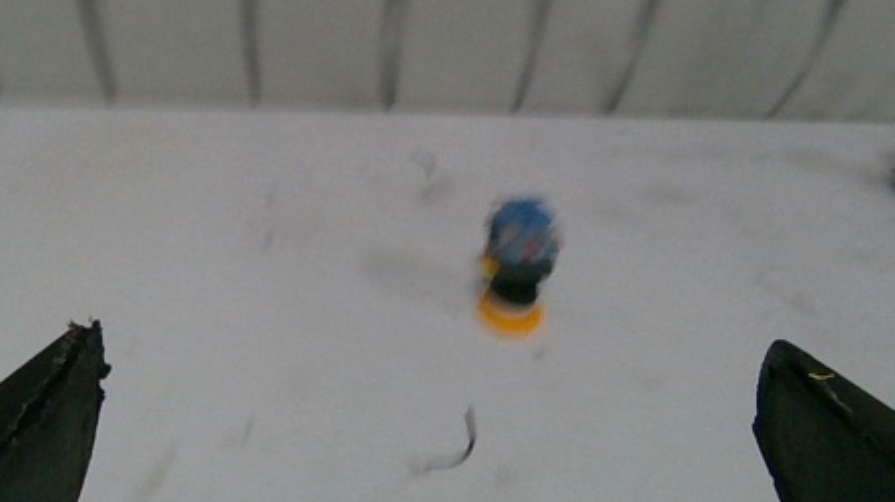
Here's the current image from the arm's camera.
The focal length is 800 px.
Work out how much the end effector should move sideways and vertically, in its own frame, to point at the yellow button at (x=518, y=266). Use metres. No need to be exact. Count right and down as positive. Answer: 0.08, 0.20
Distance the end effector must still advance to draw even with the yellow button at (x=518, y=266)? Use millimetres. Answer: 274
